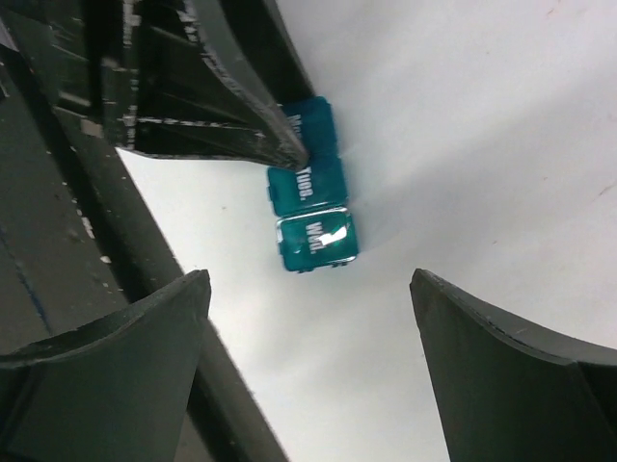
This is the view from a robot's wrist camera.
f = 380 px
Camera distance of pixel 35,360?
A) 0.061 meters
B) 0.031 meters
A)

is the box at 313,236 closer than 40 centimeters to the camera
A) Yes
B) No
A)

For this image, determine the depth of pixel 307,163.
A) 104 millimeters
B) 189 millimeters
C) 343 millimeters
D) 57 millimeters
B)

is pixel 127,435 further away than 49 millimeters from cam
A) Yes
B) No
A)

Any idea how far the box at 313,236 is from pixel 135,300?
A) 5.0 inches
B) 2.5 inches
A)

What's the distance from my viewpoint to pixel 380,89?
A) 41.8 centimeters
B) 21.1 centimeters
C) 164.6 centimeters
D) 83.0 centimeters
B)

